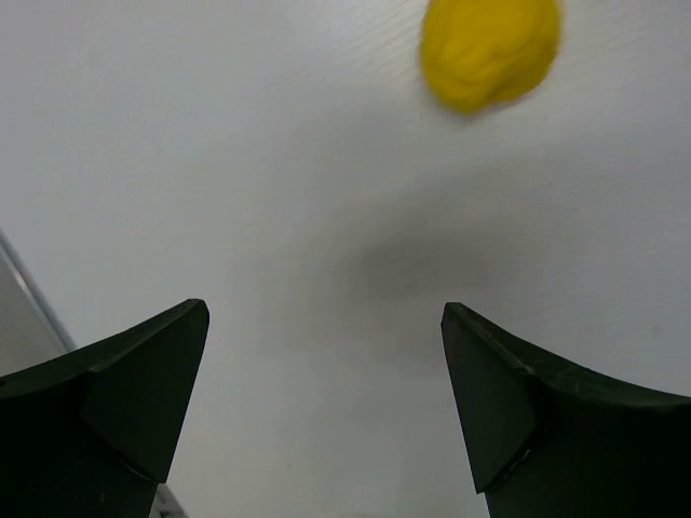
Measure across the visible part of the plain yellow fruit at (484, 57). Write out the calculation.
Physical size ~ 5.9 cm
Endpoints: (419, 57), (555, 57)
Size in pixels = 555 - 419 = 136 px
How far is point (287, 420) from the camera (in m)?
0.36
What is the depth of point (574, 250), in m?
0.25
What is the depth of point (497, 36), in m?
0.17
